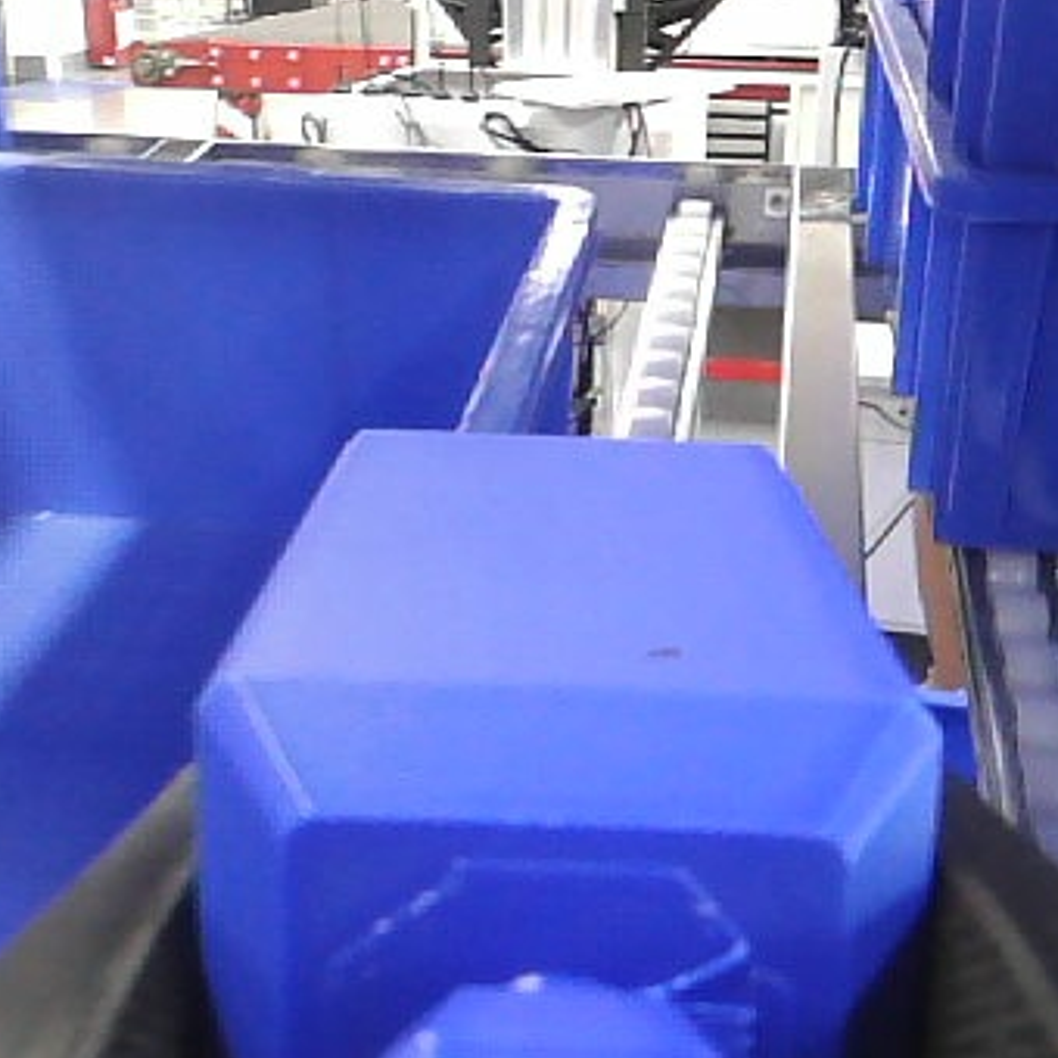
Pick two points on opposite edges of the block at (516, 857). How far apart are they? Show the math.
Physical size ≈ 4.4 cm
Edge pixels: (200, 857), (935, 857)
Size in the image = 935 - 200 = 735 px
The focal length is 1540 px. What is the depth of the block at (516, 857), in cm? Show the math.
Distance = focal length × physical size / size in the image = 1540 × 4.4 / 735 = 9.2 cm
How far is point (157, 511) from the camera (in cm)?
70.5
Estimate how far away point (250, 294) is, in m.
0.647
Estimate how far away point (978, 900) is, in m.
0.092
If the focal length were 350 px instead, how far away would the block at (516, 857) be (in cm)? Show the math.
Distance = focal length × physical size / size in the image = 350 × 4.4 / 735 = 2.1 cm
